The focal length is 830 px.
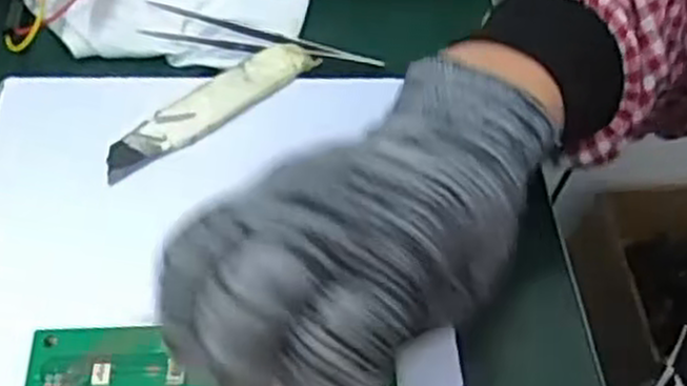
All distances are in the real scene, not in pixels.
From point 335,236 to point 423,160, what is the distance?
39 millimetres

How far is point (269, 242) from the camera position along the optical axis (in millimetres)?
221

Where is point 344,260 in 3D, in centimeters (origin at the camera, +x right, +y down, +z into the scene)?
(0.0, 1.7, 21.6)

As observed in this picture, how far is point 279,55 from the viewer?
405 millimetres

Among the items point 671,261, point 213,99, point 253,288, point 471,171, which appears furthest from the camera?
point 671,261

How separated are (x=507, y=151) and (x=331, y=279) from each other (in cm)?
8.7

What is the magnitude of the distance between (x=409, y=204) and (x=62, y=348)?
0.541 feet

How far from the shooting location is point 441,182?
0.761 feet

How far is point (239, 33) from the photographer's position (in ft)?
1.402

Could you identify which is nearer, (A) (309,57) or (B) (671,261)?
(A) (309,57)

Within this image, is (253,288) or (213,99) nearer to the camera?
(253,288)

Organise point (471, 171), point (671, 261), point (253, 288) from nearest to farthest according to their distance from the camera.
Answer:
point (253, 288) → point (471, 171) → point (671, 261)

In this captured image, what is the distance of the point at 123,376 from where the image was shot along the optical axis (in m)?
0.311

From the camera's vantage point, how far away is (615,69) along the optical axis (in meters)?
0.329

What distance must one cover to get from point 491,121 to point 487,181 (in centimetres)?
3.3

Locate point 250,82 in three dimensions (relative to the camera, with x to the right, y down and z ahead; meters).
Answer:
(-0.043, -0.052, 0.396)

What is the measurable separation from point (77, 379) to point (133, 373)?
0.064 feet

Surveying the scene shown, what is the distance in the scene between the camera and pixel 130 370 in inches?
12.31

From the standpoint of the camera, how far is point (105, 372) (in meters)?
0.310

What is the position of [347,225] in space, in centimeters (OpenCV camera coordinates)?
(0.1, 0.9, 22.0)

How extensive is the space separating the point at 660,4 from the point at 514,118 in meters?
0.099

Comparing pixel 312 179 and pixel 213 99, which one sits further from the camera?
pixel 213 99

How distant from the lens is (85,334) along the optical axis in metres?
0.322
